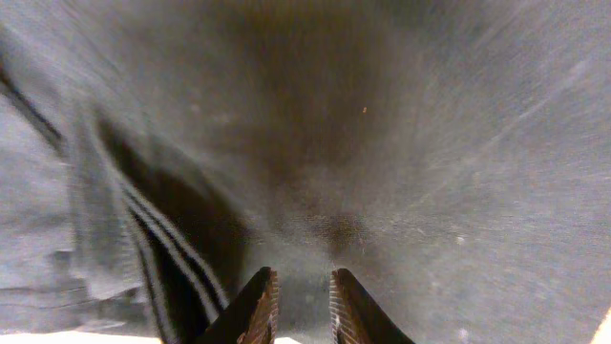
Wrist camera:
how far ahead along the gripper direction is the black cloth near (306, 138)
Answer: 2.3 cm
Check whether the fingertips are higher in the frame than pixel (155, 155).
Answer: no
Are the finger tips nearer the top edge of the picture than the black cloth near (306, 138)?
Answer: no
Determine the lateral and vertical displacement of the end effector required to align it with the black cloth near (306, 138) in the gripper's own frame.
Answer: 0.1 cm to the right and 3.9 cm up
